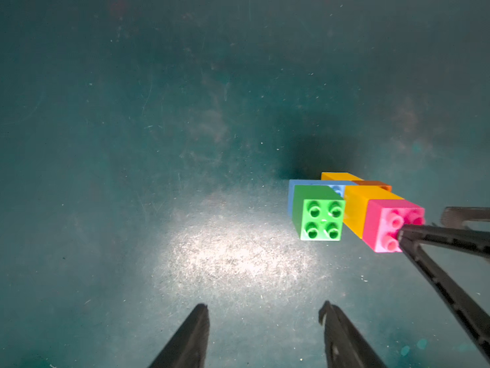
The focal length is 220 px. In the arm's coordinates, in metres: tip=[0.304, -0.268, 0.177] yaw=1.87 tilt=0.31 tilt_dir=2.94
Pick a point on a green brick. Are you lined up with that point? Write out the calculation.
Green brick: pixel (318, 205)
Going straight down, the gripper lands at: (244, 212)
Gap right in the picture ≈ 0.051 m
Gap up in the picture ≈ 0.028 m
Picture right, in the arm's axes = (cos(yaw), sin(yaw)) = (cos(1.87), sin(1.87)) = (-0.295, 0.956)
Picture up, in the arm's axes = (-sin(yaw), cos(yaw)) = (-0.956, -0.295)
Move = gap right × picture right + gap up × picture up = 0.051 × (-0.295, 0.956) + 0.028 × (-0.956, -0.295) = (-0.042, 0.040) m
Target = tip + move = (0.304, -0.268) + (-0.042, 0.040) = (0.262, -0.228) m
Length of the move = √((-0.042)² + 0.040²) = 0.058 m
Lined up (within 0.02 m)? 0.058 ≥ 0.02, so no
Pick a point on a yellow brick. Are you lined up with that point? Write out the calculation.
Yellow brick: pixel (358, 194)
Going straight down, the gripper lands at: (244, 212)
Gap right in the picture ≈ 0.089 m
Gap up in the picture ≈ 0.032 m
Picture right, in the arm's axes = (cos(yaw), sin(yaw)) = (cos(1.87), sin(1.87)) = (-0.295, 0.956)
Picture up, in the arm's axes = (-sin(yaw), cos(yaw)) = (-0.956, -0.295)
Move = gap right × picture right + gap up × picture up = 0.089 × (-0.295, 0.956) + 0.032 × (-0.956, -0.295) = (-0.057, 0.076) m
Target = tip + move = (0.304, -0.268) + (-0.057, 0.076) = (0.247, -0.192) m
Length of the move = √((-0.057)² + 0.076²) = 0.095 m
Lined up (within 0.02 m)? 0.095 ≥ 0.02, so no
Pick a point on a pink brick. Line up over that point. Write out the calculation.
Pink brick: pixel (389, 213)
Going straight down, the gripper lands at: (244, 212)
Gap right in the picture ≈ 0.095 m
Gap up in the picture ≈ 0.025 m
Picture right, in the arm's axes = (cos(yaw), sin(yaw)) = (cos(1.87), sin(1.87)) = (-0.295, 0.956)
Picture up, in the arm's axes = (-sin(yaw), cos(yaw)) = (-0.956, -0.295)
Move = gap right × picture right + gap up × picture up = 0.095 × (-0.295, 0.956) + 0.025 × (-0.956, -0.295) = (-0.052, 0.083) m
Target = tip + move = (0.304, -0.268) + (-0.052, 0.083) = (0.252, -0.185) m
Length of the move = √((-0.052)² + 0.083²) = 0.098 m
Lined up before moving (within 0.02 m)? 0.098 ≥ 0.02, so no
